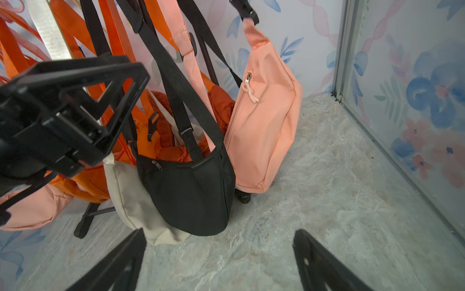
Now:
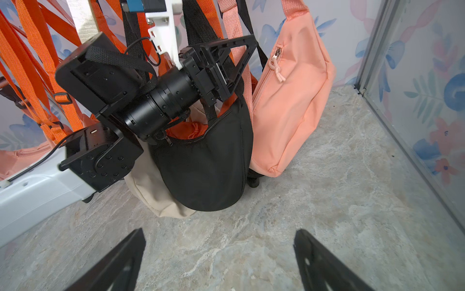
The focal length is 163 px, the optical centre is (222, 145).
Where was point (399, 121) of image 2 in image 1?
[375, 122]
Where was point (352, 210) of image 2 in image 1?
[340, 216]
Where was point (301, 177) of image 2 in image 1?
[290, 188]
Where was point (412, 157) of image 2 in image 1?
[392, 155]
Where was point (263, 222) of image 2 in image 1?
[257, 238]
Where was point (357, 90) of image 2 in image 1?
[334, 97]
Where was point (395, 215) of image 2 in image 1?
[380, 215]
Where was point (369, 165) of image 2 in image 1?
[352, 168]
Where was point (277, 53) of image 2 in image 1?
[248, 77]
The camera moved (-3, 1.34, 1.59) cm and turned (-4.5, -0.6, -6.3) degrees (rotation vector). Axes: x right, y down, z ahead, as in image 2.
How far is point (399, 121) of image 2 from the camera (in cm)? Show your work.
Same point in image 1: (375, 122)
Lens distortion: small
Without the rotation = (375, 122) rotated by (4.5, 0.6, 6.3) degrees = (382, 126)
Shift in x = 382 − 399 = -17 px
Pixels from centre = 382 − 222 = 160 px
Depth = (focal length × move right − pixels from centre × move ahead) ÷ shift = (163 × (-3) − 160 × 1.59) ÷ (-17) = (-489 − 254.4) ÷ (-17) = -743.4 ÷ (-17) = 43.7 cm
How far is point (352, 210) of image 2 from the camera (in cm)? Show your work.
Same point in image 1: (340, 216)
Lens distortion: small, but non-square pixels can throw off triangulation
Depth by eye ≈ 32.8 cm
